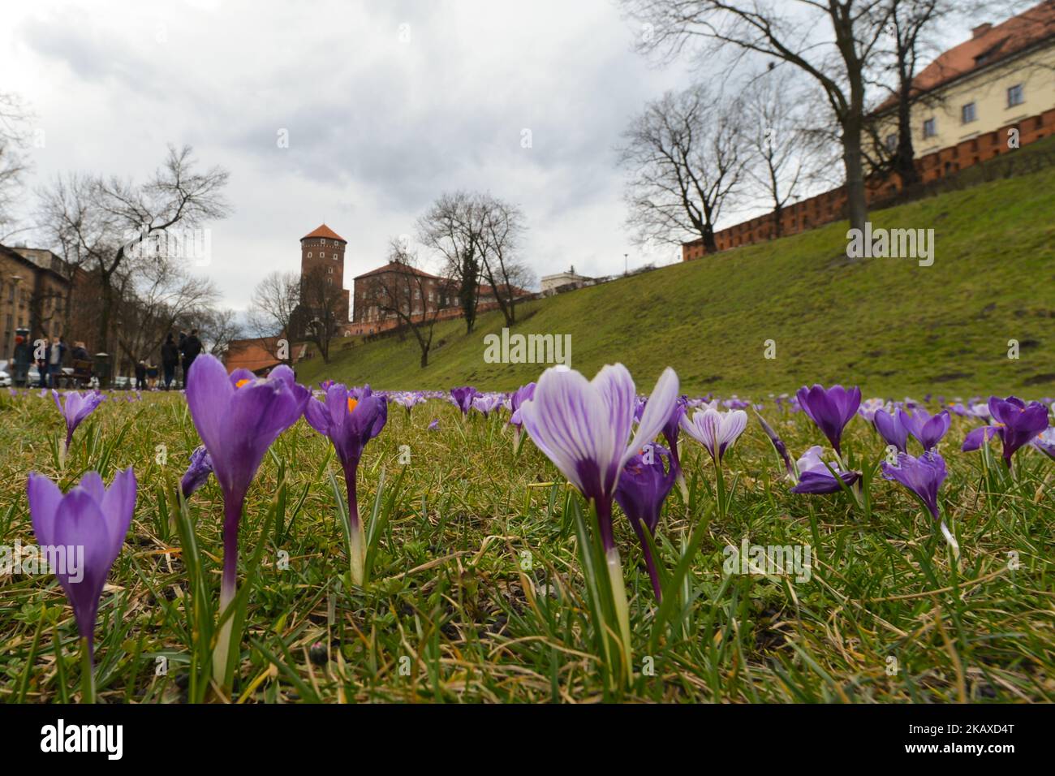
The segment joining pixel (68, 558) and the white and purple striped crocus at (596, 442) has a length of 178 mm.
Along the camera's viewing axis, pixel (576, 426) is 221 mm out.
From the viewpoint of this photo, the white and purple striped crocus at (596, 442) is 221 mm away.
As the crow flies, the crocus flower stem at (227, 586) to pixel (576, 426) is 132 mm.
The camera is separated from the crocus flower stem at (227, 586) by 220 mm.
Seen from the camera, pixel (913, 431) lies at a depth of 295 mm.
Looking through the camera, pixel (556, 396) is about 219 mm away.
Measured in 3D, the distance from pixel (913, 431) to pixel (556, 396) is 185 mm.
